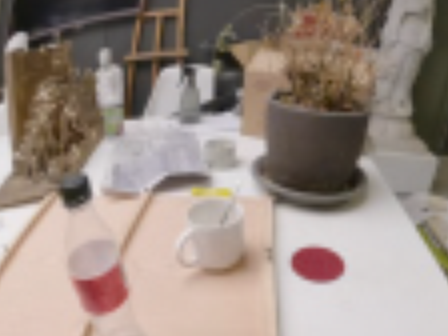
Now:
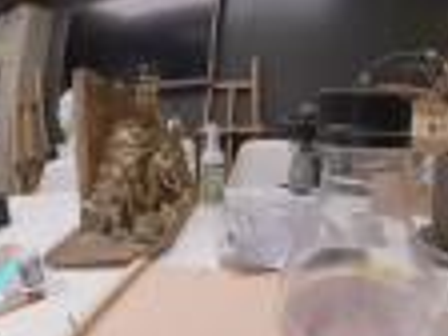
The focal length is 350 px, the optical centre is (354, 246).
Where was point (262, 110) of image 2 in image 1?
[185, 35]
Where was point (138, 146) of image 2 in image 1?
[53, 101]
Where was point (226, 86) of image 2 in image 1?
[154, 14]
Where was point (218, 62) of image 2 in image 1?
out of view
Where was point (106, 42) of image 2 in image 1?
out of view
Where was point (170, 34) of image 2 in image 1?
out of view
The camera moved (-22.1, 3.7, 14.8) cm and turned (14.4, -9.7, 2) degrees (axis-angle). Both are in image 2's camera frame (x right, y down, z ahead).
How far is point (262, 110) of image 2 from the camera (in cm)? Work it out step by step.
Match in image 1: (185, 35)
Lens distortion: too large to triangulate
Depth ≈ 236.3 cm
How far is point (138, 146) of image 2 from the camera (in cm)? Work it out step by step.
Match in image 1: (53, 101)
Lens distortion: too large to triangulate
Depth ≈ 65.3 cm
